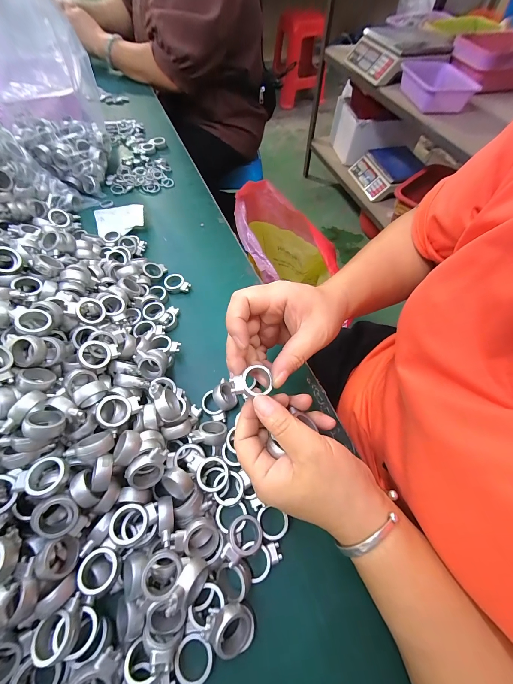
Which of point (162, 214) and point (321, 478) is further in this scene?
point (162, 214)

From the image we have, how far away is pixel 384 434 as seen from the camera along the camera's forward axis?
26.5 cm

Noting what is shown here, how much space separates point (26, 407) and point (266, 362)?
189mm

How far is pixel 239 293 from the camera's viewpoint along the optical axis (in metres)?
0.211

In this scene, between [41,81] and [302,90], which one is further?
[302,90]

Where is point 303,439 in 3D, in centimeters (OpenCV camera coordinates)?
(3.2, 6.6, 18.5)

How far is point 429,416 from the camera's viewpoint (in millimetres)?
195

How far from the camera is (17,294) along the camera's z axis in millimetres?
251

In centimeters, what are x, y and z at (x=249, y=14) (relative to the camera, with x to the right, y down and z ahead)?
(-1.8, -84.6, 70.5)

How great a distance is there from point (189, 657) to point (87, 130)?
65.5 cm

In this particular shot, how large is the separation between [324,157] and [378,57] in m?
0.525

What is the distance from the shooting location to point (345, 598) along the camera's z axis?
0.203 m

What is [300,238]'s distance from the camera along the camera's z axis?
2.155ft

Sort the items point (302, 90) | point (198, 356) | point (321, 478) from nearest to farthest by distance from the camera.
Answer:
point (321, 478), point (198, 356), point (302, 90)

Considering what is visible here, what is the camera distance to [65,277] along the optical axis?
0.283 m

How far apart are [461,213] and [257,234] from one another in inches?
22.44

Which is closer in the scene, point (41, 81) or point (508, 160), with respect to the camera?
point (508, 160)

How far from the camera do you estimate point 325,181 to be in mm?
1614

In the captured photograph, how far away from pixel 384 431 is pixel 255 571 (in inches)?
6.45

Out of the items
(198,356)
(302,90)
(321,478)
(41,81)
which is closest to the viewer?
(321,478)

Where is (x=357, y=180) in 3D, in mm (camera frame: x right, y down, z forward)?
(490, -779, 1315)

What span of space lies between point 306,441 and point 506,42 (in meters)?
1.612

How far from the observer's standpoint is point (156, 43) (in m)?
0.590
